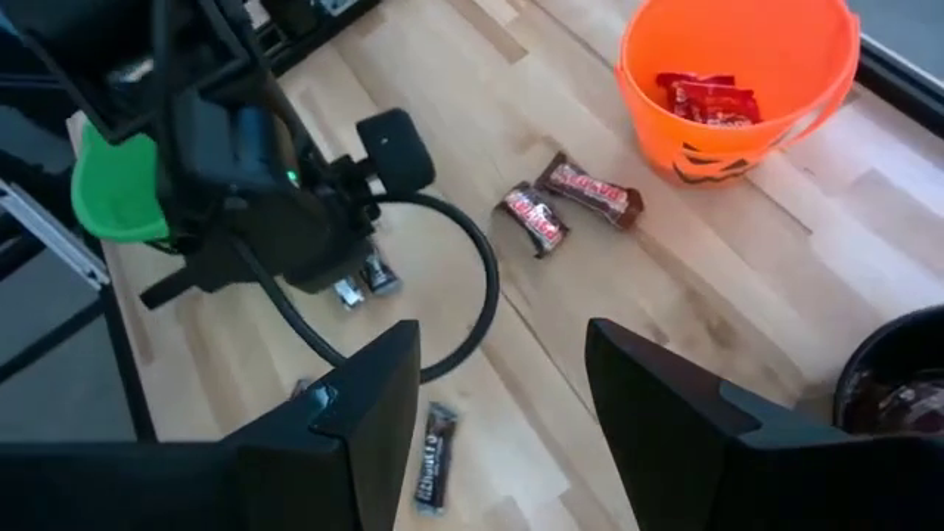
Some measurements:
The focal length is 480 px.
Q1. Would swinging the camera right bring the black cup at [893, 385] closer to the middle of the image?
A1. Yes

Q2. With pixel rows counted downward from the top edge, which has the larger row number, the black cup at [893, 385] or the orange cup at [738, 74]?
A2. The black cup

Q3. When the orange cup at [738, 74] is pulled away from the black cup at [893, 385], which side of the orange cup at [738, 74] goes last, left or right?
A3. Right

